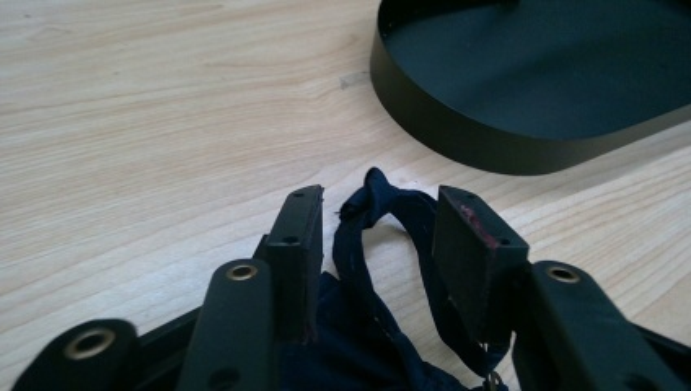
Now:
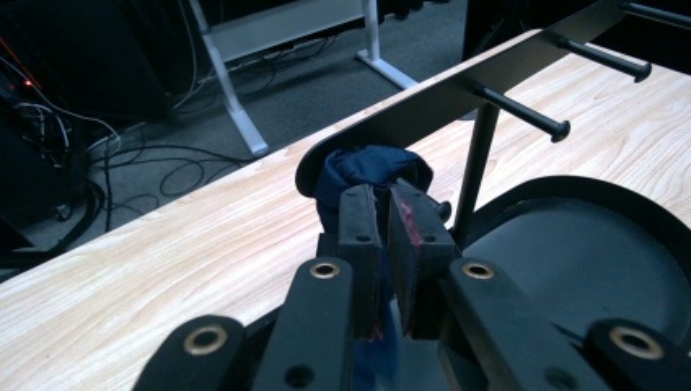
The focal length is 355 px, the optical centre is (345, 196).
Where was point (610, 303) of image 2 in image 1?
[668, 65]
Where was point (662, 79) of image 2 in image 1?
out of view
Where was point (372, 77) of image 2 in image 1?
out of view
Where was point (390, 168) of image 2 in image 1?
moved
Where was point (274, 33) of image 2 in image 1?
out of view
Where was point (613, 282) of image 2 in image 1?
[674, 52]
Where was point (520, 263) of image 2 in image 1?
[580, 21]
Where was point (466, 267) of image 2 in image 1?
on the gripper
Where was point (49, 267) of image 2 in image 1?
out of view
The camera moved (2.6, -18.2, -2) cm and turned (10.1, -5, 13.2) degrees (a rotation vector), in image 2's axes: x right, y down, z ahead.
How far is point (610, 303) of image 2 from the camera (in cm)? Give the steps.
Match in image 1: (668, 65)
Lens distortion: small
Without the rotation = (668, 65) rotated by (-10.1, 5, -13.2) degrees = (671, 51)
Shift in y = 51 - 303 = -252 px
Pixels from centre = 51 - 196 = -145 px
Depth = (focal length * move down - pixels from centre * move ahead) / shift = (355 * (-18.2) - (-145) * (-2)) / (-252) = (-6461 - 290) / (-252) = -6751 / (-252) = 26.8 cm
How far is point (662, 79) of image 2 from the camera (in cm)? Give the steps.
Match in image 1: out of view, so can't triangulate
Depth by eye: about 43.9 cm
